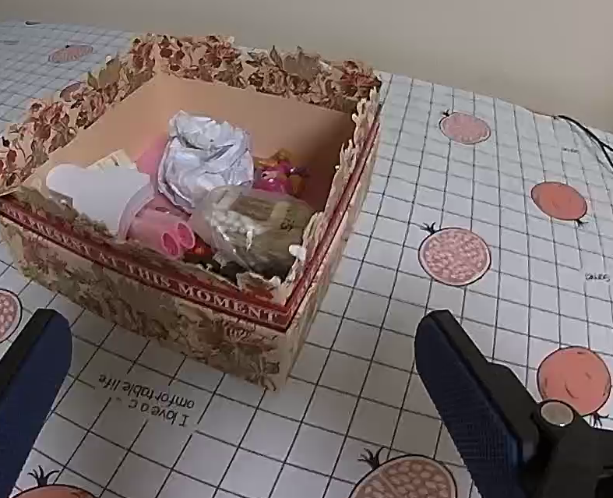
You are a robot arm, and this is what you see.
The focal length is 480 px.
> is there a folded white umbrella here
no
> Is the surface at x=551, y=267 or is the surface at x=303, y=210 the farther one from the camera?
the surface at x=551, y=267
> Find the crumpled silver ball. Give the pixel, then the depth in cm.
x=208, y=157, 38.4 centimetres
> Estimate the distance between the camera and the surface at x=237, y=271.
28.4 centimetres
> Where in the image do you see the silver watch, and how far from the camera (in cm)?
This photo doesn't show any silver watch.
